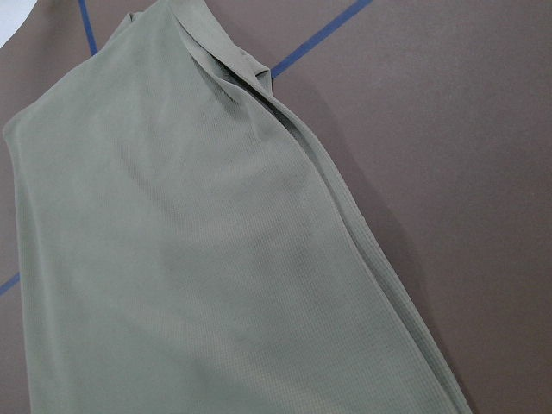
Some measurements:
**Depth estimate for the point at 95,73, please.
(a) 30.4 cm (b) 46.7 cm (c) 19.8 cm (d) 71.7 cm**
(b) 46.7 cm

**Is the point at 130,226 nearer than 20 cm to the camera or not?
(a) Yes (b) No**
(b) No

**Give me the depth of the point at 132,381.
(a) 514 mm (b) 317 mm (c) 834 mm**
(b) 317 mm

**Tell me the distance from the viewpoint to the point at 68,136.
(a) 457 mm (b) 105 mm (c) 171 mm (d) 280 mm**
(a) 457 mm

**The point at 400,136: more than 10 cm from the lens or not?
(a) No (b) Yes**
(b) Yes

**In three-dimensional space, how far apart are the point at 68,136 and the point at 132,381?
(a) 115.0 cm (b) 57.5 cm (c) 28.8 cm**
(c) 28.8 cm

